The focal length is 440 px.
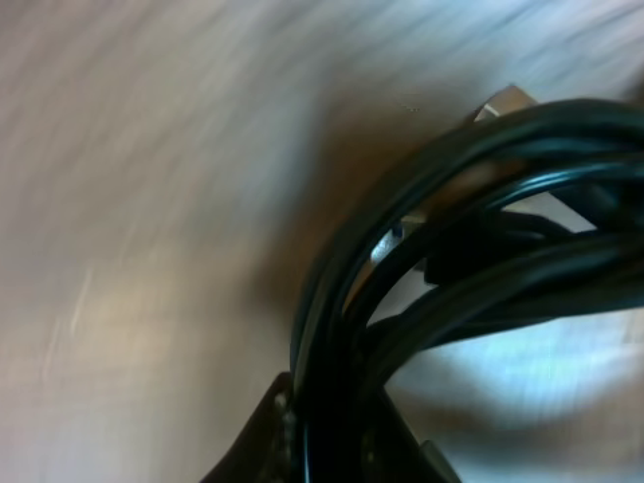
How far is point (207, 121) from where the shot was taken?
9.9 cm

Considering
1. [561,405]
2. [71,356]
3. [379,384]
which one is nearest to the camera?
[379,384]

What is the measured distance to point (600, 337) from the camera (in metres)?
0.095

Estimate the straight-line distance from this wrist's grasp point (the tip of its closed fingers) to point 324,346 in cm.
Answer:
1.6

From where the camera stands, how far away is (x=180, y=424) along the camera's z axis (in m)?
0.124

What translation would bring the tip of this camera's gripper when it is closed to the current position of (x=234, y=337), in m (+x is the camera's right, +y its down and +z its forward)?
(-0.025, -0.009, 0.018)

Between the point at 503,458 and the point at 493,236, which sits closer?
the point at 493,236

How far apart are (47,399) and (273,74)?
0.115 meters

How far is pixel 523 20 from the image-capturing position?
8.3 cm

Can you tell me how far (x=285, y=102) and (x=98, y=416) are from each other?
0.345ft

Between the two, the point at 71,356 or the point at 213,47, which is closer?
the point at 213,47

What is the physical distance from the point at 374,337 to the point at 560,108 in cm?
5.8

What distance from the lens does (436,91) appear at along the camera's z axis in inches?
3.50

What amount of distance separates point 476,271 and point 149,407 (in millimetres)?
98

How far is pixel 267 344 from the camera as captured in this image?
0.112 metres

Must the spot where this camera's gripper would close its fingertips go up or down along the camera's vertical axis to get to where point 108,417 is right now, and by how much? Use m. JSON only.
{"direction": "down", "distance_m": 0.018}

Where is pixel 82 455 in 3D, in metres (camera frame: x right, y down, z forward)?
(-0.073, 0.065, 0.134)

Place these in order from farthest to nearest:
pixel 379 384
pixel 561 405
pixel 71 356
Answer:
1. pixel 71 356
2. pixel 561 405
3. pixel 379 384

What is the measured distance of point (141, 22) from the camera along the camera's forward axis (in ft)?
0.313

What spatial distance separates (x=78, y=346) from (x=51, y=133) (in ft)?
0.190

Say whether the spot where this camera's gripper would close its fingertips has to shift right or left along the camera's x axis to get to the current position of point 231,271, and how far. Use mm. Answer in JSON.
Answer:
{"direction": "left", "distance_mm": 24}

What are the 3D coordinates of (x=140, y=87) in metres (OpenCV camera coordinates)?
(-0.041, -0.035, 0.099)

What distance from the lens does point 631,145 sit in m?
0.082

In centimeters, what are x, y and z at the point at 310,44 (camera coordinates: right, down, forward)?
(-0.2, -4.1, 9.1)

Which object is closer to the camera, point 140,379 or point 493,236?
point 493,236

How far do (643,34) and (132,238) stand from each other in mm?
119

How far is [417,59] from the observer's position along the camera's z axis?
3.46 inches
